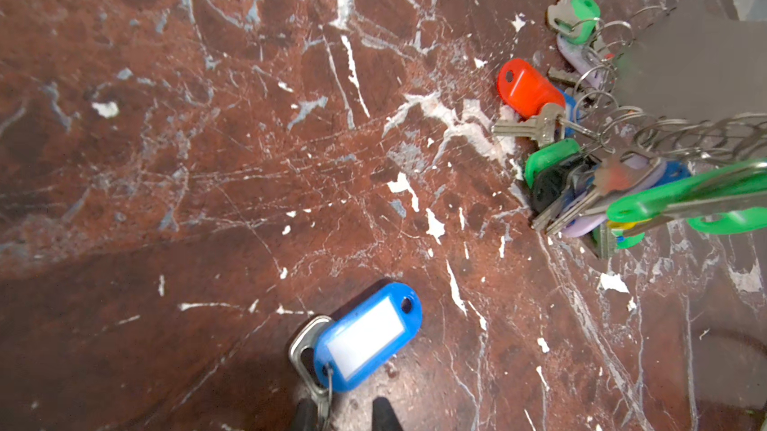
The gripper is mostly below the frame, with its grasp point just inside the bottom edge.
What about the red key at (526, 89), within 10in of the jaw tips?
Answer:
yes
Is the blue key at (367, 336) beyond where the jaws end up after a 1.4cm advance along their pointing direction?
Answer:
yes
